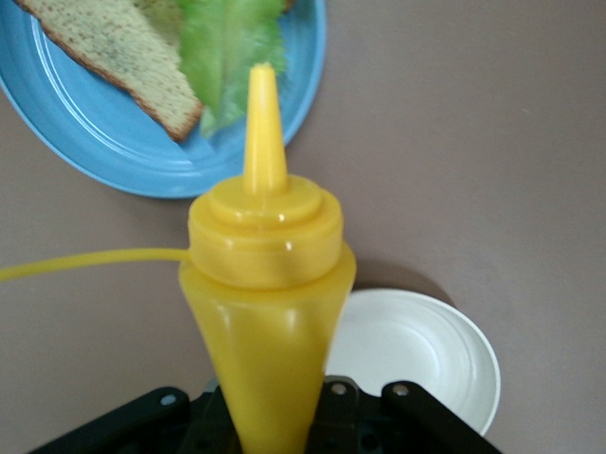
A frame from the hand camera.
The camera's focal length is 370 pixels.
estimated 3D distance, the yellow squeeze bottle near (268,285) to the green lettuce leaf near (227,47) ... 166 mm
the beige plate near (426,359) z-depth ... 305 mm
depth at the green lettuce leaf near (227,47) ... 212 mm
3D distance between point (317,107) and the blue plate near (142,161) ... 126 mm
